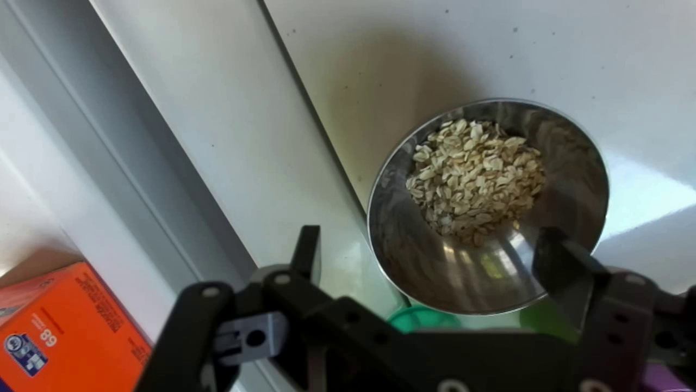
What's the depth of the silver bowl at (402,229) in this frame? About 9.6 inches.
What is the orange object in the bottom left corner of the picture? An orange box
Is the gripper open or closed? The gripper is open.
dist the point at (200,50) to the point at (610,349)? About 9.4 inches.
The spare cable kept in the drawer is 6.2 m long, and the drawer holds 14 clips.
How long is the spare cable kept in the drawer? The spare cable is 6.2 m long.
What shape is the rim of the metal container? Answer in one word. Round
